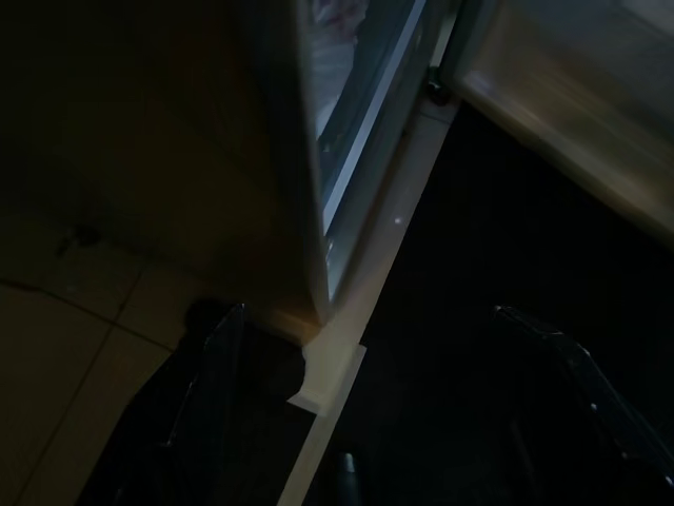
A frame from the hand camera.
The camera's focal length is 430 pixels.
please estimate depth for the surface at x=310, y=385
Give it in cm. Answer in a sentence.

From where the picture was taken, the surface at x=310, y=385 is about 59.0 cm away.

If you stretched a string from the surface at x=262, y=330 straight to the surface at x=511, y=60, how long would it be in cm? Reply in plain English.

Straight-line distance, the surface at x=262, y=330 to the surface at x=511, y=60: 48.8 cm.

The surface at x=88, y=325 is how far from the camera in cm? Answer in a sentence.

The distance from the camera to the surface at x=88, y=325 is 61.1 cm.

